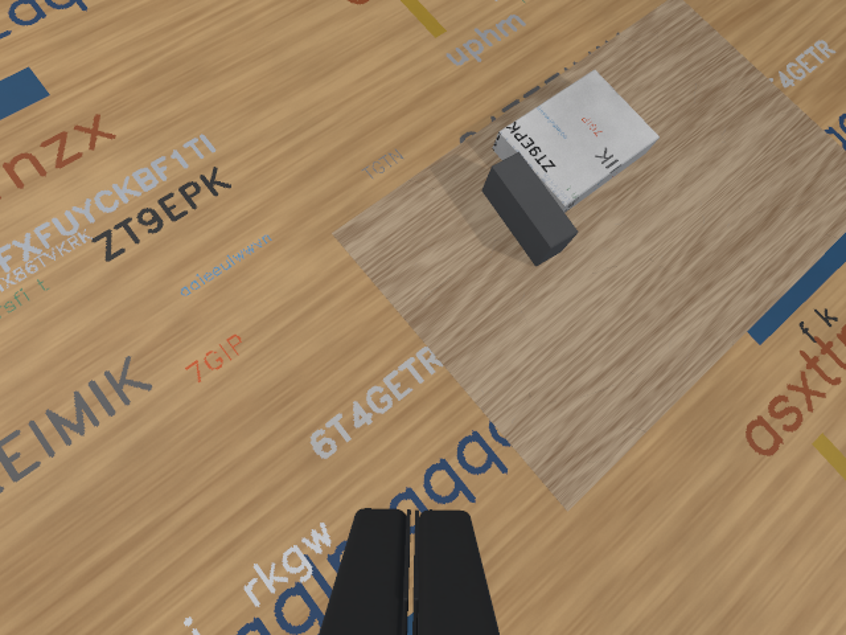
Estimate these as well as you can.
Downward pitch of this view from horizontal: 72 deg
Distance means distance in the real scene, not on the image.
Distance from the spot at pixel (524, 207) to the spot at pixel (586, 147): 6.9cm
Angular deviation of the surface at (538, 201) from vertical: 90 deg
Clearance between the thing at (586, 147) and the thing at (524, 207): 0.5cm
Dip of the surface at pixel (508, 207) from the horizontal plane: 90 deg
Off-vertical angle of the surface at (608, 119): 90 deg
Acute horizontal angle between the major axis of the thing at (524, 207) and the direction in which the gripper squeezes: 56 deg
